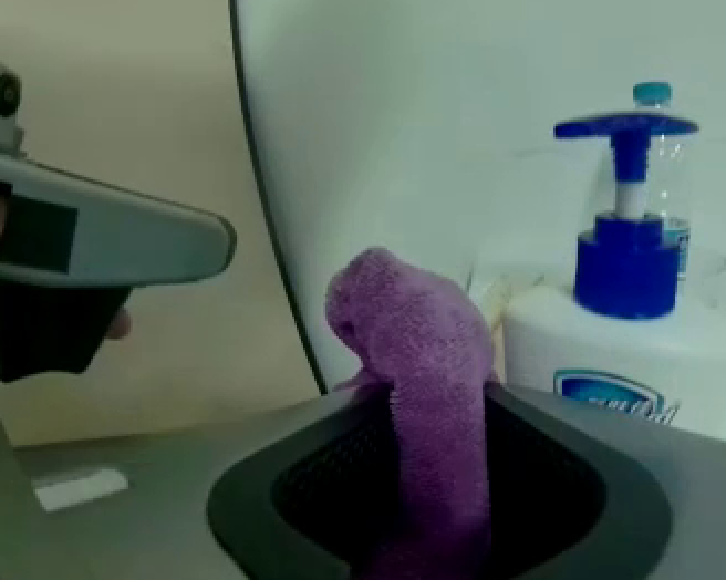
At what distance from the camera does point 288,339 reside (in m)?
0.553

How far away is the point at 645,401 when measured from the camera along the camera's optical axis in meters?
0.067

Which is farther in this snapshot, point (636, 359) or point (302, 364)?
point (302, 364)

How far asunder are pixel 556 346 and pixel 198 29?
64.6 cm

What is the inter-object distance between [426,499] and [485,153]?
1.111 feet

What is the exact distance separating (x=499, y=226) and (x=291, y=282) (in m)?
0.355

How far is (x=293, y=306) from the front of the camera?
57.9 cm

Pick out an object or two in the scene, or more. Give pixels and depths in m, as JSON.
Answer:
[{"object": "white soap dispenser", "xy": [627, 328], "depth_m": 0.069}, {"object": "bunched purple cloth", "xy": [410, 410], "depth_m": 0.088}]

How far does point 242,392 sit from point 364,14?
1.795 ft

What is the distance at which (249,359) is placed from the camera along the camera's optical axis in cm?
50.9

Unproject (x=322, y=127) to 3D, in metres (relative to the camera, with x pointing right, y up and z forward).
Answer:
(-0.066, 0.225, 0.445)

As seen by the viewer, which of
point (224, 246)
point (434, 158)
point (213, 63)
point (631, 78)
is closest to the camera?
point (224, 246)

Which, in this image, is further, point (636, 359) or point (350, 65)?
point (350, 65)

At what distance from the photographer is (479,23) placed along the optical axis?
0.918 feet

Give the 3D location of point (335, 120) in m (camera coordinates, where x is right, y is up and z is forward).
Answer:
(-0.046, 0.228, 0.429)

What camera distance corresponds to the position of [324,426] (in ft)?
0.268

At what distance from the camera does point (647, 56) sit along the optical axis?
0.195m

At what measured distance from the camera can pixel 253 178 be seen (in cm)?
52.2
